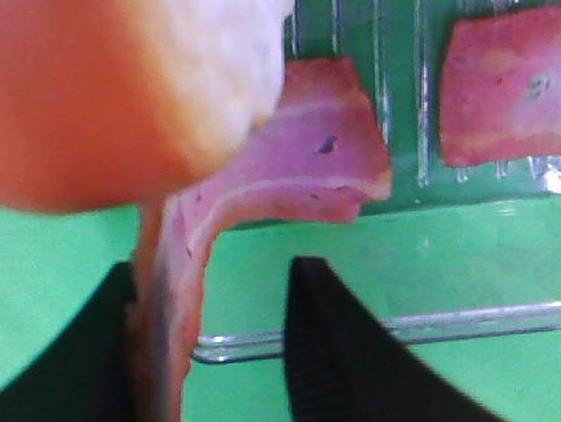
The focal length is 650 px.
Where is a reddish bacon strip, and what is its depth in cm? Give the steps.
Pixel: (540, 80)
Edge pixels: (540, 154), (543, 8)
Apparent size = √((543 − 540)² + (154 − 8)²) = 146 px
True size ≈ 4.2 cm
Distance from the camera = focal length × true size / apparent size = 650 × 4.2 / 146 = 18.7 cm
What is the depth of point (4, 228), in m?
0.20
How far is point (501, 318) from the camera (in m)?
0.15
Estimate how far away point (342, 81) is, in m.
0.18
